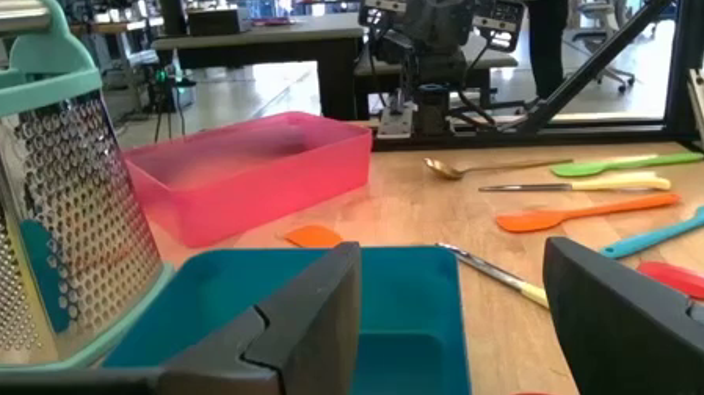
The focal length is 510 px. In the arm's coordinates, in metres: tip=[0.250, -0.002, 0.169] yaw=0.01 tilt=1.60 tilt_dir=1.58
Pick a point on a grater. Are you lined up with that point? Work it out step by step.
Grater: at (13, 196)
Spot straight below the gripper: below the image
Error right in the image ≈ -0.255 m
Error up in the image ≈ 0.195 m
Image right, in the arm's axes = (cos(yaw), sin(yaw)) = (cos(0.01), sin(0.01)) = (1.000, 0.010)
Image up, in the arm's axes = (-sin(yaw), cos(yaw)) = (-0.010, 1.000)
Move = error right × image right + error up × image up = -0.255 × (1.000, 0.010) + 0.195 × (-0.010, 1.000) = (-0.257, 0.192) m
Target = tip + move = (0.250, -0.002) + (-0.257, 0.192) = (-0.007, 0.190) m
Length of the move = √((-0.257)² + 0.192²) = 0.321 m
Lined up (within 0.02 m)? 0.321 ≥ 0.02, so no
